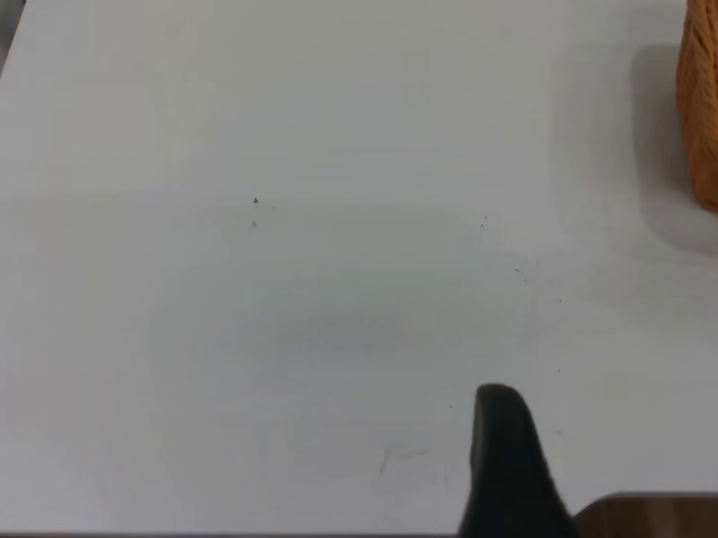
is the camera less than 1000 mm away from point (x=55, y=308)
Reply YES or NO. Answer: YES
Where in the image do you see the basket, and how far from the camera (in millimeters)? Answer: (x=698, y=102), 479 mm
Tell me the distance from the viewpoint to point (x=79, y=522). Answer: 403 mm.
